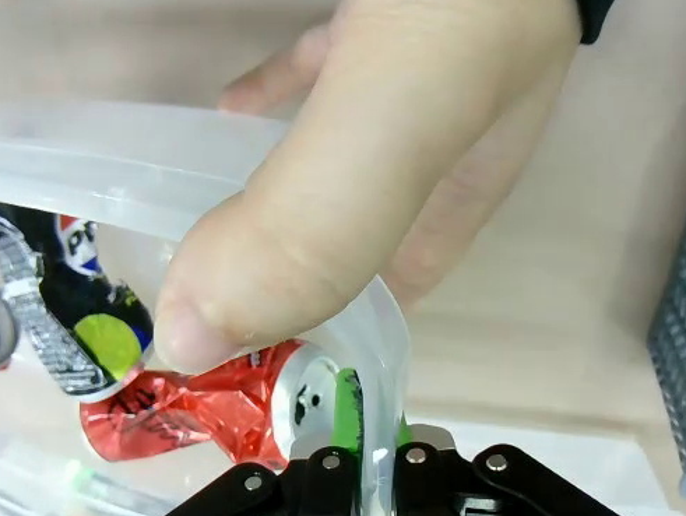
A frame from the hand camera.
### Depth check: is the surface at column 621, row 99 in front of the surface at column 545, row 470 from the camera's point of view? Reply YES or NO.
NO.

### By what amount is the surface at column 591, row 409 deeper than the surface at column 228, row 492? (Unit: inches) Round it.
10 inches more distance.

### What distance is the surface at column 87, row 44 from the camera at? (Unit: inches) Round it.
About 11 inches.

